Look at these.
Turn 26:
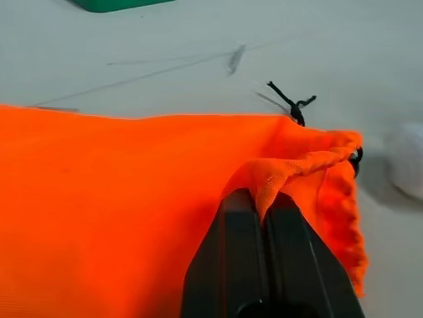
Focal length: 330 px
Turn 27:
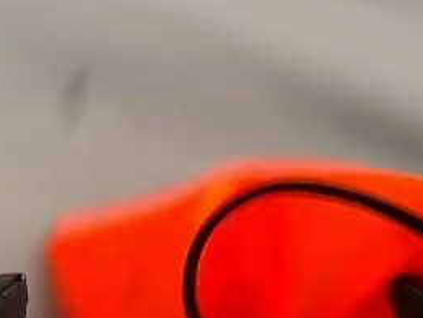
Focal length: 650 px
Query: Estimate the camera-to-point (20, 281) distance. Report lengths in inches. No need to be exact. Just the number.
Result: 4
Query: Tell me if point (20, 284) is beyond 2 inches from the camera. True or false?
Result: true
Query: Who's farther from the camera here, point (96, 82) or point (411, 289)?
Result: point (96, 82)
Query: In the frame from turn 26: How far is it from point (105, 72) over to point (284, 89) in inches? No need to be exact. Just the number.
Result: 5
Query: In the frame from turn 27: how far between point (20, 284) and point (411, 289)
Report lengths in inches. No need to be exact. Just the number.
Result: 2
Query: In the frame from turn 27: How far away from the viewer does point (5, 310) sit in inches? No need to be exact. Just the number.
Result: 3
